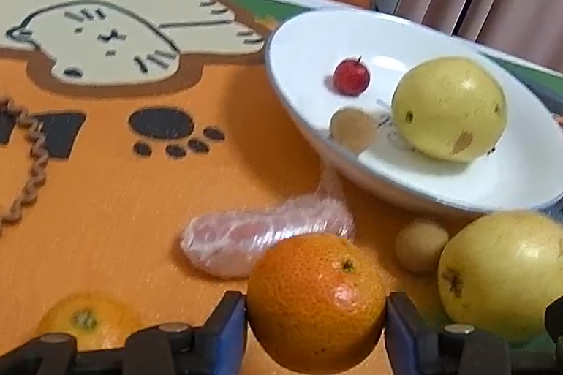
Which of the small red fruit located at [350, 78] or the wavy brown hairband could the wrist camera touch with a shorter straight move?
the wavy brown hairband

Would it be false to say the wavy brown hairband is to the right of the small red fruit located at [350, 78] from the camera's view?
yes

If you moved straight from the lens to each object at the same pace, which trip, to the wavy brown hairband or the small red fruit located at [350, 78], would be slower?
the small red fruit

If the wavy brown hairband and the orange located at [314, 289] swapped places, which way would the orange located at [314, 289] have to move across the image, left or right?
left

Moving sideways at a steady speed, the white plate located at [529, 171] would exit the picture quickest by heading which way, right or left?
right

